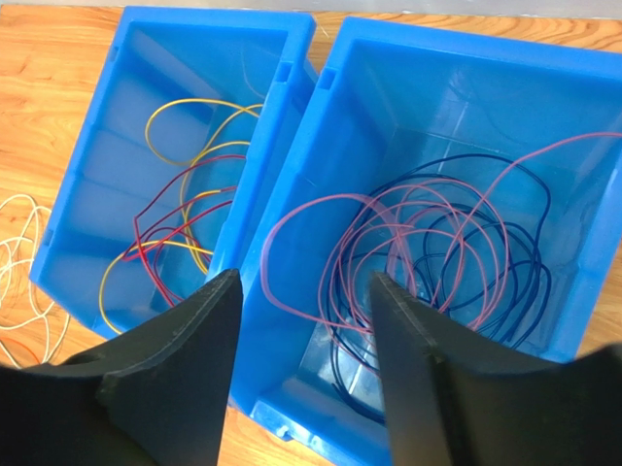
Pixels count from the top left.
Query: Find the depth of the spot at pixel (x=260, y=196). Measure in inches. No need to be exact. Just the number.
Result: 9
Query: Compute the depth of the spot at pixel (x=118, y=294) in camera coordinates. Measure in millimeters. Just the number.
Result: 335
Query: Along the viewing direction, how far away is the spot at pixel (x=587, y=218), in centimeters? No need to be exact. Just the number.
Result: 18
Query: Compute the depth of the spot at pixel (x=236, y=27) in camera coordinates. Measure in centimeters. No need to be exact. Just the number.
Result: 25
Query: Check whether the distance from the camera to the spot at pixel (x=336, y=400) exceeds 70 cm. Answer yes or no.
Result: No
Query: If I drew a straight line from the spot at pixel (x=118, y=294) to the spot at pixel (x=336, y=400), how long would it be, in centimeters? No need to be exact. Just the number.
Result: 19
